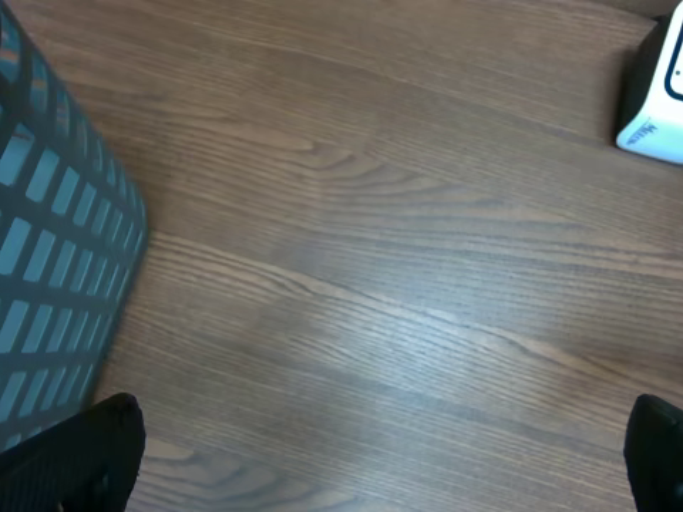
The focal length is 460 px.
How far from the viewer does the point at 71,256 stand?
28.4 centimetres

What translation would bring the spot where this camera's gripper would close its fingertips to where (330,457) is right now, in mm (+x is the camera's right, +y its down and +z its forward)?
(-15, 129, 281)

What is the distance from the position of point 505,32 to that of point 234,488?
1.628 ft

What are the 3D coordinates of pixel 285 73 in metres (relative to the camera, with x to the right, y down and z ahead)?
(-0.053, -0.176, 0.449)

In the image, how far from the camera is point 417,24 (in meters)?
0.46

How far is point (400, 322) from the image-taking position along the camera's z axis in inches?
15.71

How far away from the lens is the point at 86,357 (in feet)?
1.14

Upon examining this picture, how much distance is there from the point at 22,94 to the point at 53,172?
0.05 meters

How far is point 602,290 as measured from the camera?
407mm

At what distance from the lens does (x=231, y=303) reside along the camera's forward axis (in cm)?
40.2

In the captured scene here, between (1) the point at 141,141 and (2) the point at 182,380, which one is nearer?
(2) the point at 182,380

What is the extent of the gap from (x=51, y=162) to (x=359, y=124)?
0.27 metres

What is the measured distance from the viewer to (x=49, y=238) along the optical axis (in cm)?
25.4

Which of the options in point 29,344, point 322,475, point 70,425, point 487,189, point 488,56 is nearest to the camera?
point 70,425

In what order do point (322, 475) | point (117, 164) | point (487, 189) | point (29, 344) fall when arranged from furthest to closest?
point (487, 189), point (322, 475), point (117, 164), point (29, 344)

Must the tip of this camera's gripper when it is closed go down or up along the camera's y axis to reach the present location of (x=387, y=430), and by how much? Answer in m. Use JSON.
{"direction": "down", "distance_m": 0.110}

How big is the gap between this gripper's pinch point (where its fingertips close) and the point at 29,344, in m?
0.24

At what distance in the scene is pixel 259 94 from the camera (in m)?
0.44

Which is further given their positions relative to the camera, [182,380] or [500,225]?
[500,225]

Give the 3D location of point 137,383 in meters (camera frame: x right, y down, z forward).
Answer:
(-0.165, 0.104, 0.388)

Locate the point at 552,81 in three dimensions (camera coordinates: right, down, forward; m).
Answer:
(0.215, -0.177, 0.453)

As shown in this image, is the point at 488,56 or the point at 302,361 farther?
the point at 488,56

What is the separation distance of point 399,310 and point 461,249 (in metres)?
0.08

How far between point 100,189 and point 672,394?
48.2 centimetres

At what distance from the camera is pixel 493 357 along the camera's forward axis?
393mm

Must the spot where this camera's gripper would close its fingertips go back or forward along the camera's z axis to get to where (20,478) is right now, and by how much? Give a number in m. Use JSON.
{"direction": "back", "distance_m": 0.028}

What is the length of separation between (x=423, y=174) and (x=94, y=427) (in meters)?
0.38
